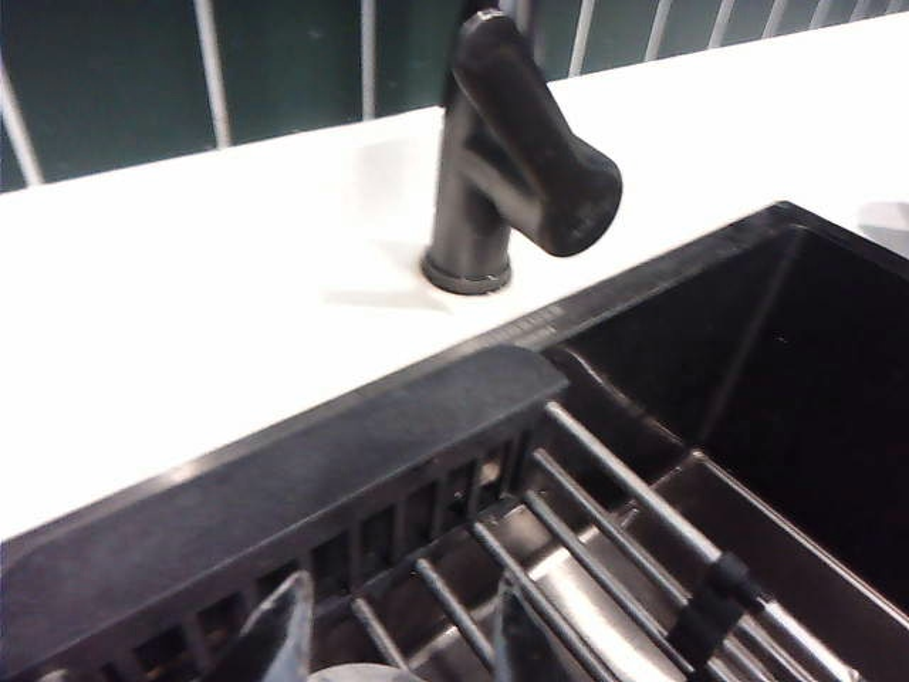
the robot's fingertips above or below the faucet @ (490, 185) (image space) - Below.
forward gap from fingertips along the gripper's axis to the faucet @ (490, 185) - 20 cm.
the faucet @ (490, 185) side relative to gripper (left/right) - Right.
